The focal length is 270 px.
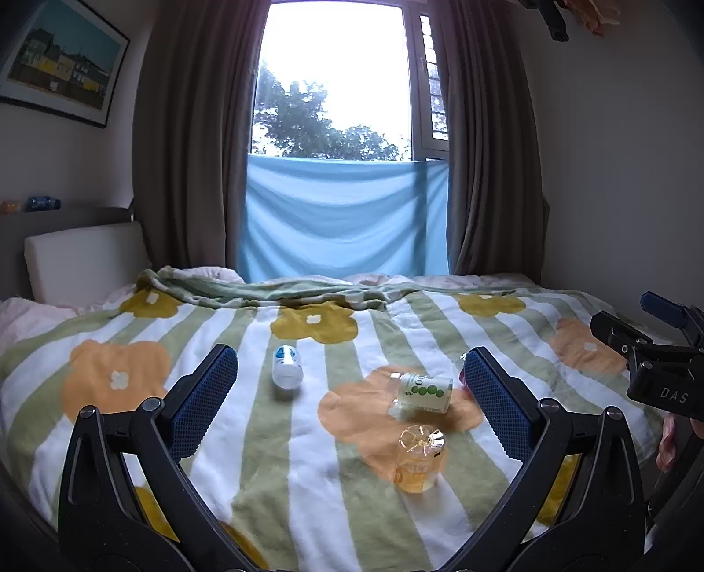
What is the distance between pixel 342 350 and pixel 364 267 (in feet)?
2.611

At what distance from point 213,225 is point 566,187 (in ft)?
5.540

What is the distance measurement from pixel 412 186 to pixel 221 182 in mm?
931

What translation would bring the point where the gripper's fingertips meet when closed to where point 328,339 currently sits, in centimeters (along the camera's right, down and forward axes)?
(-5.7, 13.3, 53.8)

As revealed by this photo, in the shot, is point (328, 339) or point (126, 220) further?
point (126, 220)

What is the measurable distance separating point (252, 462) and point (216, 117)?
119.9 cm

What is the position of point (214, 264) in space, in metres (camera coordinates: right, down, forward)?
(-0.591, -0.036, 1.071)

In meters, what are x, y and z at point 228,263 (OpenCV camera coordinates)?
(-0.566, -0.044, 1.156)

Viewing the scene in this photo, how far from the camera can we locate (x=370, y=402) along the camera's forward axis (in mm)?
447

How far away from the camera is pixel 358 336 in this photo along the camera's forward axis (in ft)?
2.244

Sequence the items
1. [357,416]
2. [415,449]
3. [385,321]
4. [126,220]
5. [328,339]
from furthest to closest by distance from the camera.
1. [126,220]
2. [385,321]
3. [328,339]
4. [357,416]
5. [415,449]

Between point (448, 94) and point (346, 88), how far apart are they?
539 millimetres

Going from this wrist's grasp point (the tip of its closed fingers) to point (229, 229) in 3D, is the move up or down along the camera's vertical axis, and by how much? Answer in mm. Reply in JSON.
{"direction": "up", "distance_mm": 228}

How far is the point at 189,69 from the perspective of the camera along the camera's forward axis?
830mm

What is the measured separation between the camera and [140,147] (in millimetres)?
878

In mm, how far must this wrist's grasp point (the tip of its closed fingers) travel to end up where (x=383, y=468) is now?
292

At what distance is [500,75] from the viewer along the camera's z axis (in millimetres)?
1062

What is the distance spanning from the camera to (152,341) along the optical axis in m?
0.486

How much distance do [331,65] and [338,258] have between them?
3.520 ft

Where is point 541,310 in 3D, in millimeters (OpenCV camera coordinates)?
(588, 116, 686)

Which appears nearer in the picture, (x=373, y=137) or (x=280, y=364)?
(x=280, y=364)

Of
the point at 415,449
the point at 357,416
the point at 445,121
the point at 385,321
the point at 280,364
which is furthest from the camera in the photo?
the point at 445,121

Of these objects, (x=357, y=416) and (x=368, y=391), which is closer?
(x=357, y=416)

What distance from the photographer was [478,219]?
3.996 feet

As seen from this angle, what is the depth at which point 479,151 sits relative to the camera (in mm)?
1133

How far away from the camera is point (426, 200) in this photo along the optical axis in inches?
54.51

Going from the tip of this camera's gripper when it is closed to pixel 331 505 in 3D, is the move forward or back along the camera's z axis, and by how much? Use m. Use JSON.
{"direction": "forward", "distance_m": 0.103}
